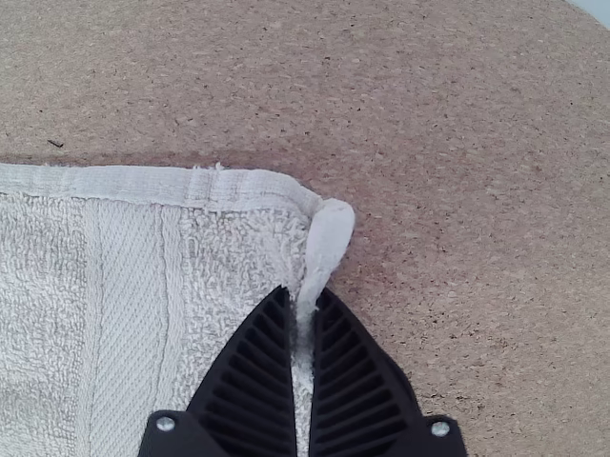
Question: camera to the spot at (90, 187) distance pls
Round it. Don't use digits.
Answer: thirteen centimetres

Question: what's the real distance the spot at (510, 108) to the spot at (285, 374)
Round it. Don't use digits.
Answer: nine centimetres

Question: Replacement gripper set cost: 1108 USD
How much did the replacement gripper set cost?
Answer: The replacement gripper set cost 1108 USD.

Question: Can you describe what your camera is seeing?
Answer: My black gripper fingers are at the corner of a white towel lying on a speckled brown surface.

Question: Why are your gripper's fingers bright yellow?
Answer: They aren't yellow; they're black.

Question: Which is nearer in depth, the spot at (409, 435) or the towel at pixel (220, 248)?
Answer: the spot at (409, 435)

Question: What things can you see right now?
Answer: I can see a white towel, a speckled brown surface and my black gripper fingers.

